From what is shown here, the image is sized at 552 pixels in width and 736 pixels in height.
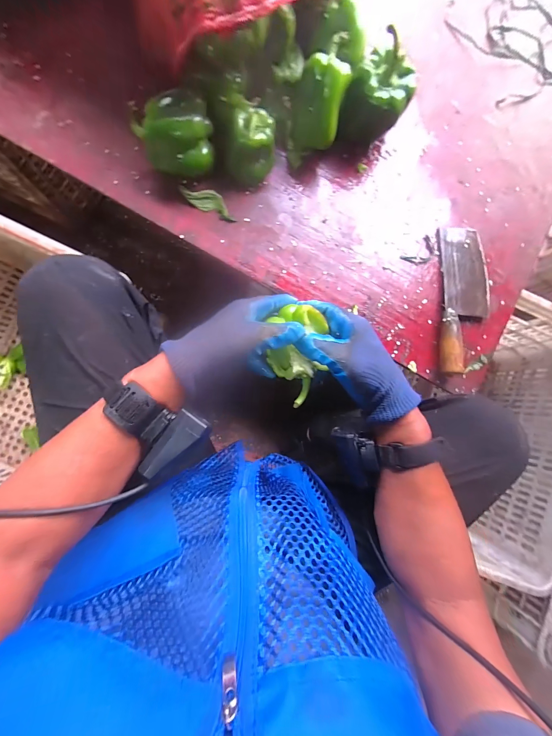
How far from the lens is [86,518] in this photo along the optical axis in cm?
26.0

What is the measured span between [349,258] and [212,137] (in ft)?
0.88

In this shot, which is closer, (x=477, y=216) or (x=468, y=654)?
(x=468, y=654)

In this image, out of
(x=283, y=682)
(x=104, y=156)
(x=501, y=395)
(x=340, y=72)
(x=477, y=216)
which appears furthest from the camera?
(x=501, y=395)

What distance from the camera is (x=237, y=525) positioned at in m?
0.25

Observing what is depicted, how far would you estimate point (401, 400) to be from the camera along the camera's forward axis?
0.998ft

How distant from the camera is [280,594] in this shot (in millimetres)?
206

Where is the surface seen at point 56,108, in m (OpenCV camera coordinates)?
(-0.327, -0.387, 0.441)

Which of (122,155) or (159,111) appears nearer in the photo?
(159,111)

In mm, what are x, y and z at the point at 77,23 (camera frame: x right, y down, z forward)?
(-301, -522, 449)

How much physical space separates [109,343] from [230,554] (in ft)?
0.80

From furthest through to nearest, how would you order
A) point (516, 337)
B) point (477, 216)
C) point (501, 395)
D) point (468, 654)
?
point (501, 395) > point (516, 337) > point (477, 216) > point (468, 654)

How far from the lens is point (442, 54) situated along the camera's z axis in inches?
20.20

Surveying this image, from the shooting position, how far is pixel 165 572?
0.861ft

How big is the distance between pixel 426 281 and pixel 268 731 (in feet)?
1.71

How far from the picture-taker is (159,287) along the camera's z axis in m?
0.79

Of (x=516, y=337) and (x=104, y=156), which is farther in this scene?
(x=516, y=337)

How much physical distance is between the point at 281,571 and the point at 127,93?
654 mm

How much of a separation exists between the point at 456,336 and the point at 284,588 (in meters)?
0.41

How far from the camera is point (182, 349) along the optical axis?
0.914 feet

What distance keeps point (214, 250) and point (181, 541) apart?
378 mm

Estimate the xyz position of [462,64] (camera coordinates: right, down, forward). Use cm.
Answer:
(32.4, -52.7, 51.3)

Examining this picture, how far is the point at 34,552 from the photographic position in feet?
0.76
